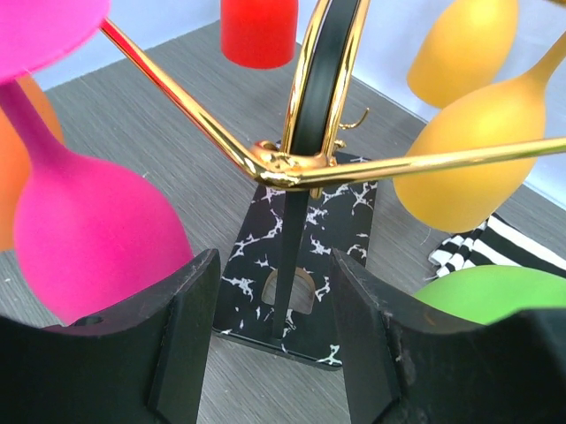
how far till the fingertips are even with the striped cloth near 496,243 Roughly 0.149 metres ahead of the tips.
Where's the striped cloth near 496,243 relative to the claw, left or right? Right, judging by the image.
